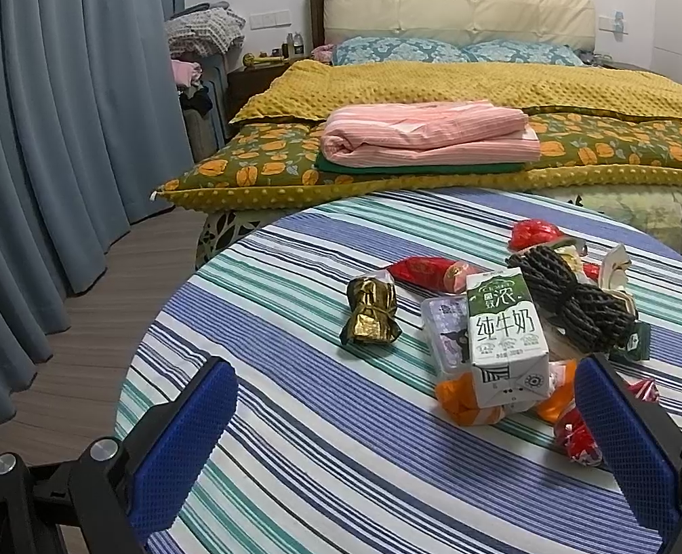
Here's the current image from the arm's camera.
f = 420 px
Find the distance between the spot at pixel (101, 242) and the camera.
~1497 mm

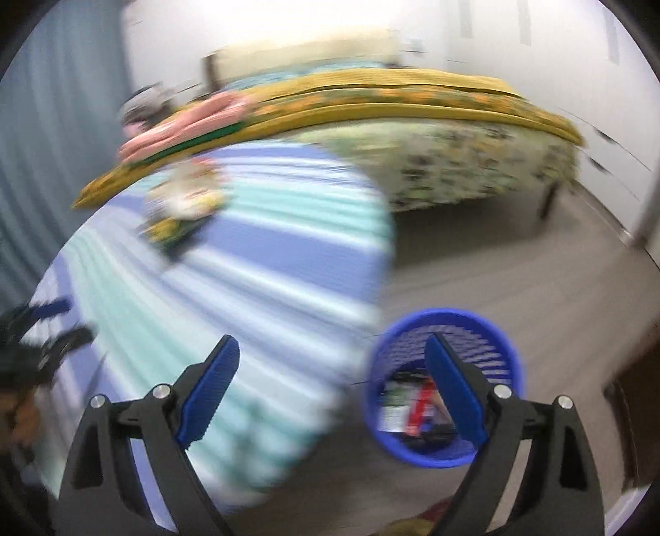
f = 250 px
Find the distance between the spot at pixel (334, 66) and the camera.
~1554 mm

